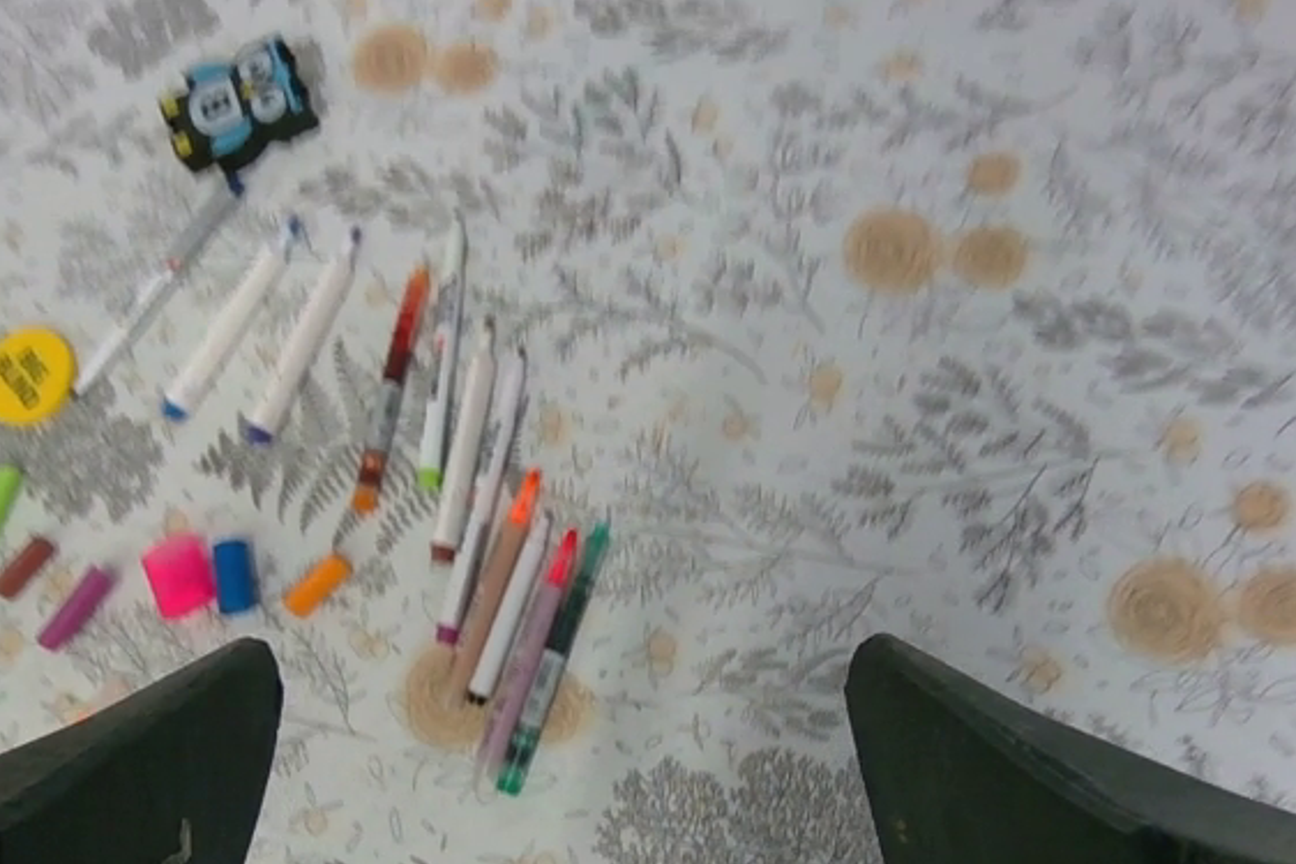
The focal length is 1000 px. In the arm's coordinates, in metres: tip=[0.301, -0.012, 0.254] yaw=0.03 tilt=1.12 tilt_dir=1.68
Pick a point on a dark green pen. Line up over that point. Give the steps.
Dark green pen: at (568, 620)
Spot straight below the gripper: (681, 730)
Offset right in the image ~ -0.045 m
Offset up in the image ~ 0.044 m
Image right, in the arm's axes = (cos(yaw), sin(yaw)) = (cos(0.03), sin(0.03)) = (1.000, 0.030)
Image up, in the arm's axes = (-sin(yaw), cos(yaw)) = (-0.030, 1.000)
Move = offset right * image right + offset up * image up = -0.045 * (1.000, 0.030) + 0.044 * (-0.030, 1.000) = (-0.046, 0.043) m
Goal = tip + move = (0.301, -0.012) + (-0.046, 0.043) = (0.255, 0.031) m
Length of the move = sqrt((-0.046)**2 + 0.043**2) = 0.063 m
Lined up already (within 0.02 m)? 0.063 >= 0.02, so no
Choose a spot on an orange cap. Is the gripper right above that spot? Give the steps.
Orange cap: at (330, 574)
Spot straight below the gripper: (681, 730)
Offset right in the image ~ -0.147 m
Offset up in the image ~ 0.066 m
Image right, in the arm's axes = (cos(yaw), sin(yaw)) = (cos(0.03), sin(0.03)) = (1.000, 0.030)
Image up, in the arm's axes = (-sin(yaw), cos(yaw)) = (-0.030, 1.000)
Move = offset right * image right + offset up * image up = -0.147 * (1.000, 0.030) + 0.066 * (-0.030, 1.000) = (-0.149, 0.062) m
Goal = tip + move = (0.301, -0.012) + (-0.149, 0.062) = (0.152, 0.050) m
Length of the move = sqrt((-0.149)**2 + 0.062**2) = 0.161 m
Lined up (within 0.02 m)? 0.161 >= 0.02, so no
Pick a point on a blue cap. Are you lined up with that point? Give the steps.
Blue cap: at (236, 574)
Spot straight below the gripper: (681, 730)
Offset right in the image ~ -0.189 m
Offset up in the image ~ 0.068 m
Image right, in the arm's axes = (cos(yaw), sin(yaw)) = (cos(0.03), sin(0.03)) = (1.000, 0.030)
Image up, in the arm's axes = (-sin(yaw), cos(yaw)) = (-0.030, 1.000)
Move = offset right * image right + offset up * image up = -0.189 * (1.000, 0.030) + 0.068 * (-0.030, 1.000) = (-0.191, 0.062) m
Goal = tip + move = (0.301, -0.012) + (-0.191, 0.062) = (0.110, 0.050) m
Length of the move = sqrt((-0.191)**2 + 0.062**2) = 0.201 m
Lined up (within 0.02 m)? 0.201 >= 0.02, so no
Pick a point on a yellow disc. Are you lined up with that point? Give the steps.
Yellow disc: at (31, 360)
Spot straight below the gripper: (681, 730)
Offset right in the image ~ -0.309 m
Offset up in the image ~ 0.179 m
Image right, in the arm's axes = (cos(yaw), sin(yaw)) = (cos(0.03), sin(0.03)) = (1.000, 0.030)
Image up, in the arm's axes = (-sin(yaw), cos(yaw)) = (-0.030, 1.000)
Move = offset right * image right + offset up * image up = -0.309 * (1.000, 0.030) + 0.179 * (-0.030, 1.000) = (-0.314, 0.170) m
Goal = tip + move = (0.301, -0.012) + (-0.314, 0.170) = (-0.013, 0.158) m
Length of the move = sqrt((-0.314)**2 + 0.170**2) = 0.357 m
Lined up (within 0.02 m)? 0.357 >= 0.02, so no
